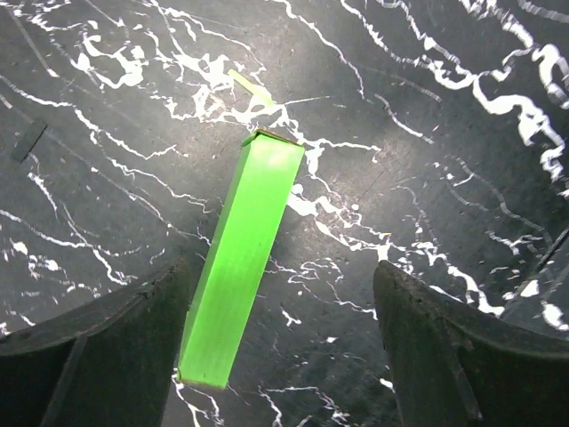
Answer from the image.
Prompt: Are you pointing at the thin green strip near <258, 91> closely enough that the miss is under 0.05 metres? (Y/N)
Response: Y

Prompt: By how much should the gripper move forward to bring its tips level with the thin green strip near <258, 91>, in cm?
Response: 14.2

